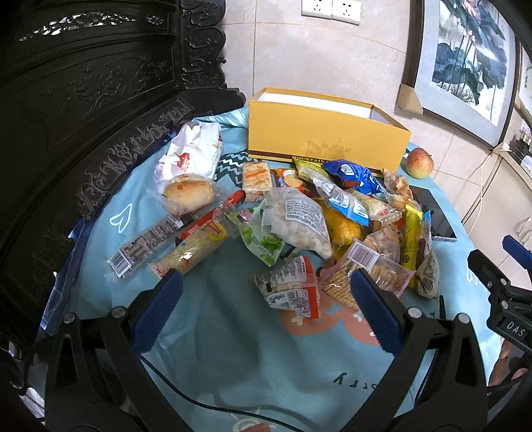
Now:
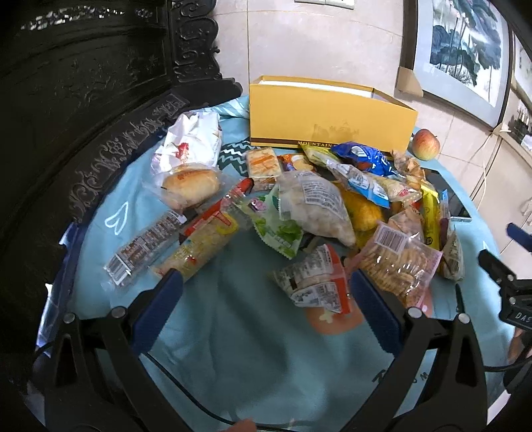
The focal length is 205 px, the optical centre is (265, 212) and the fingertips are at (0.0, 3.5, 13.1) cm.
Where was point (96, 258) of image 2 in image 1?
[101, 252]
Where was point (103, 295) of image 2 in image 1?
[106, 285]
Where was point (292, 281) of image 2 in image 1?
[268, 285]
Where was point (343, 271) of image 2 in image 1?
[315, 281]
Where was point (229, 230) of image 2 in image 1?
[219, 237]
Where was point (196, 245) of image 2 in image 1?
[189, 248]
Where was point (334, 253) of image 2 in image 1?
[309, 264]
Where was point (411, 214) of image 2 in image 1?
[389, 233]
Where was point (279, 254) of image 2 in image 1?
[261, 261]
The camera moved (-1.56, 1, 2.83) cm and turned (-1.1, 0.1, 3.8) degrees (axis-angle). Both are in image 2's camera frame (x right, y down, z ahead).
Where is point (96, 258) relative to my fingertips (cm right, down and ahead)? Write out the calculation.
Same point in image 1: (101, 252)
Lens distortion: too large to triangulate
Depth by eye ≈ 18.2 cm
Right of the camera ≈ -20.5 cm
Down from the camera ≈ 5.7 cm
From the fingertips = (right, down, depth) − fingertips = (-20.5, 5.7, 18.2) − (0.0, 3.5, 13.1) = (-20.5, 2.2, 5.1) cm
Would closing now pinch that exact spot? no
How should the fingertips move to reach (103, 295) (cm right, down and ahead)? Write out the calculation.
Same point in image 1: (106, 285)
Lens distortion: too large to triangulate
Depth by eye ≈ 15.4 cm
Right of the camera ≈ -17.2 cm
Down from the camera ≈ 8.9 cm
From the fingertips = (right, down, depth) − fingertips = (-17.2, 8.9, 15.4) − (0.0, 3.5, 13.1) = (-17.2, 5.4, 2.3) cm
Would closing now pinch that exact spot? no
